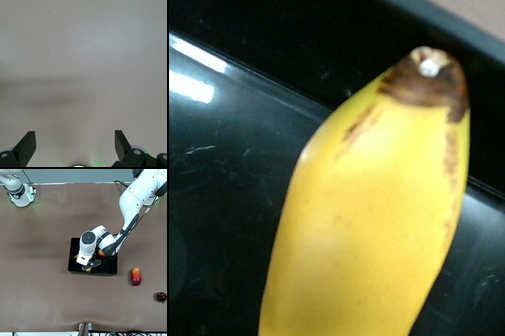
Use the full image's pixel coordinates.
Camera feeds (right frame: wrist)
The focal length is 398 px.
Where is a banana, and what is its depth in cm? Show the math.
Location: (365, 264)
Edges: (278, 229), (439, 271)
Size in the image = sqrt((439 - 278)**2 + (271 - 229)**2) = 166 px
Real size ~ 4.0 cm
Distance = focal length * real size / size in the image = 398 * 4.0 / 166 = 9.6 cm
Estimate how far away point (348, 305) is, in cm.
9.5
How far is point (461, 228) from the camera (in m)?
0.171
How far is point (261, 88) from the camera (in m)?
0.158
